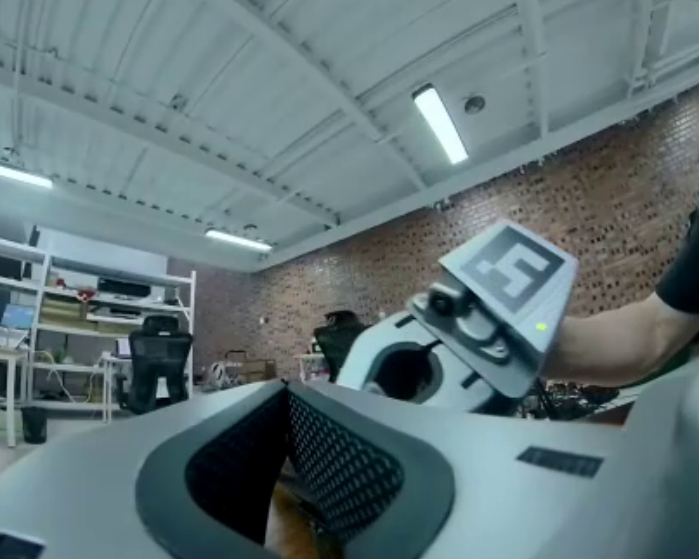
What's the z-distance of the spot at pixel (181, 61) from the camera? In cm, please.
approximately 132.4 centimetres
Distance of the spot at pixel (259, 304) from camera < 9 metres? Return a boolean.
true
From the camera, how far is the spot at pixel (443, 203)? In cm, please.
approximately 364.4 centimetres
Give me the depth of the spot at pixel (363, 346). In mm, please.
approximately 191 millimetres
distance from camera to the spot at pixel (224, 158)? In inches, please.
approximately 100.6 inches
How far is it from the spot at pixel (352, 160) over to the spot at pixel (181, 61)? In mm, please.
approximately 2173 millimetres
